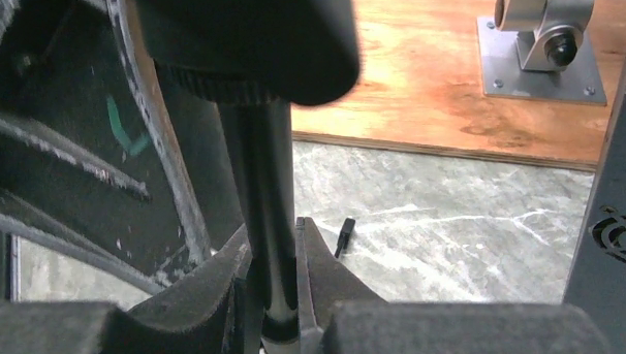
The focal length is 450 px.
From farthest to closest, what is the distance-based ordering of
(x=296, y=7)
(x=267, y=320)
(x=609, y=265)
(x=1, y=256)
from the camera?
(x=1, y=256) → (x=609, y=265) → (x=267, y=320) → (x=296, y=7)

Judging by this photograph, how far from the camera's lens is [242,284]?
88 millimetres

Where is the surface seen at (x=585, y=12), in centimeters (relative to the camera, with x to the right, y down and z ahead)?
(21.0, -12.7, 34.9)

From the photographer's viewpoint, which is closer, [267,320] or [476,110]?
[267,320]

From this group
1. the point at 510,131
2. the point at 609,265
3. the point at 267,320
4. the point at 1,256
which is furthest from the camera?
the point at 510,131

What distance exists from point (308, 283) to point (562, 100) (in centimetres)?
37.1

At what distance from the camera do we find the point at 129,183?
121mm

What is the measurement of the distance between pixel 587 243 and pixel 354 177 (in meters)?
0.19

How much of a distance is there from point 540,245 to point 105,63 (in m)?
0.32

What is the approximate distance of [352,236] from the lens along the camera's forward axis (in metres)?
0.34

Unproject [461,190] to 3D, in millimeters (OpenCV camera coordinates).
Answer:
(115, 10, 354)

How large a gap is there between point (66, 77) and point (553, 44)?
1.180 feet

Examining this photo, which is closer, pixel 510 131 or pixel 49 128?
pixel 49 128

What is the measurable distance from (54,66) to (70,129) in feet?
0.06

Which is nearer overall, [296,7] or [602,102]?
[296,7]

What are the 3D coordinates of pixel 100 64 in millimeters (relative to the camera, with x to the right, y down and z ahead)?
(-57, -30, 116)

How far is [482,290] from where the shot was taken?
313 mm

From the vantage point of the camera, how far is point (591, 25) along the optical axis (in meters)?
0.43

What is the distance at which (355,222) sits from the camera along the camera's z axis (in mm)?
341

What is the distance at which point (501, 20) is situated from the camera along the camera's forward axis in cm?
36.6

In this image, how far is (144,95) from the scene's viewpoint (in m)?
0.11

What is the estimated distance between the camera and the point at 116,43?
112mm

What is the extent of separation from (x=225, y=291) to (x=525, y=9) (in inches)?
13.95
